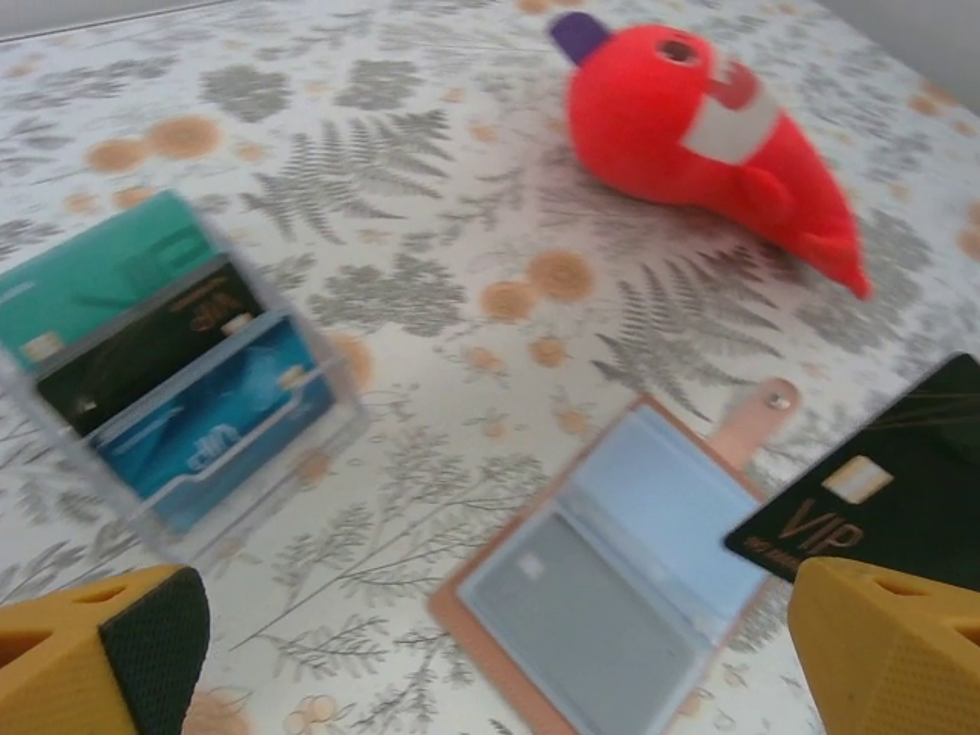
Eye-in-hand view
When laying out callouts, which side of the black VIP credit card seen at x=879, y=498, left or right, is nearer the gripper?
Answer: left
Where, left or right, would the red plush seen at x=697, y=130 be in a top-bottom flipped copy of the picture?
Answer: right
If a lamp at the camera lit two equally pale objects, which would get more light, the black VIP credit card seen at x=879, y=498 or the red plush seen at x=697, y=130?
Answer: the black VIP credit card
